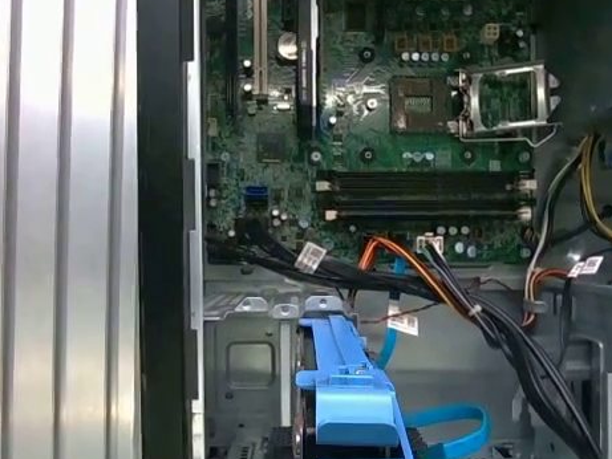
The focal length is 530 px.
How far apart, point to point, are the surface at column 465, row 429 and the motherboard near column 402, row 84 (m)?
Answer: 0.27
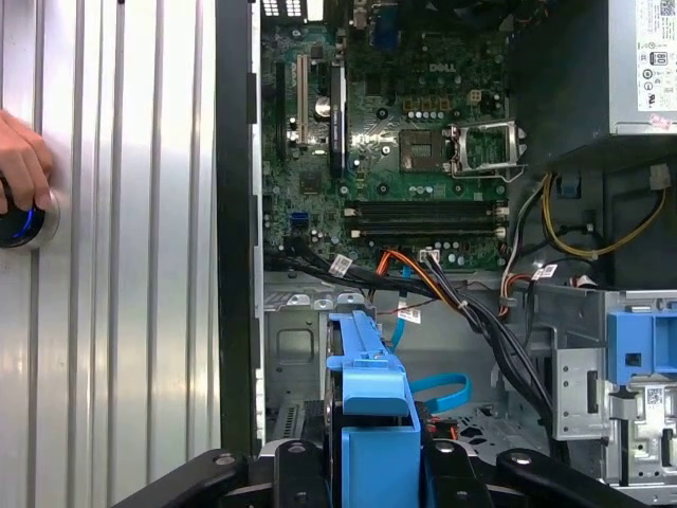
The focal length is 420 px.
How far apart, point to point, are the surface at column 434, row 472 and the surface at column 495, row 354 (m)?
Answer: 0.25
